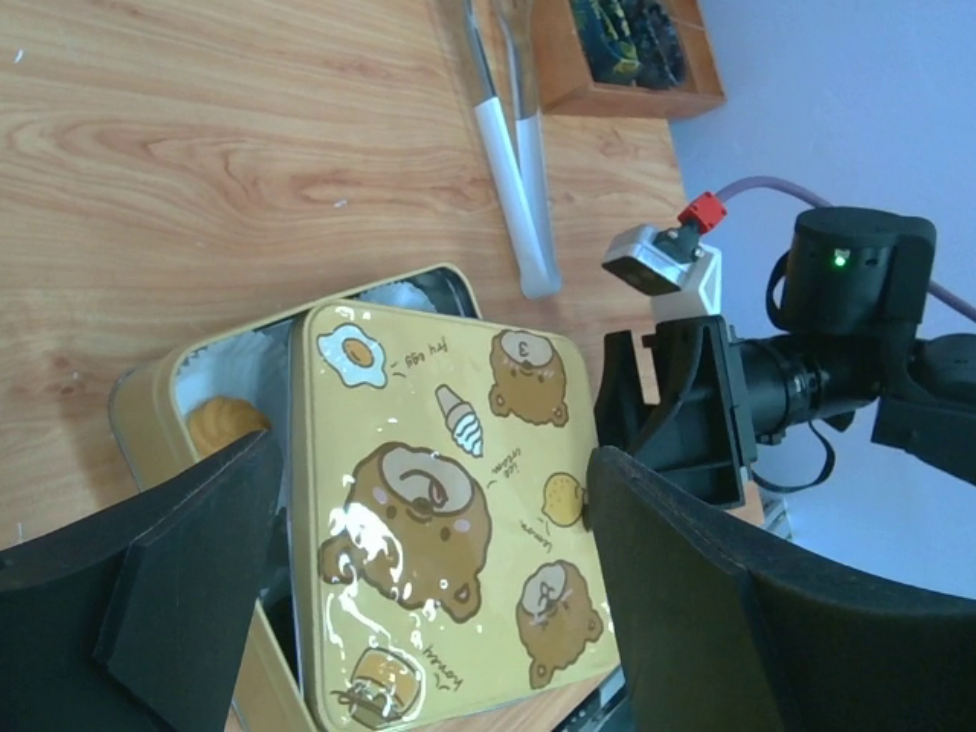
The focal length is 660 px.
Looking through the back of a transparency of this image, is the lid near (456, 613) on the right or left of the orange cookie near (226, 418)? -> Left.
Putting the lid near (456, 613) into the spot the orange cookie near (226, 418) currently occupies means moving it which way in the image, left or right? -> Left.
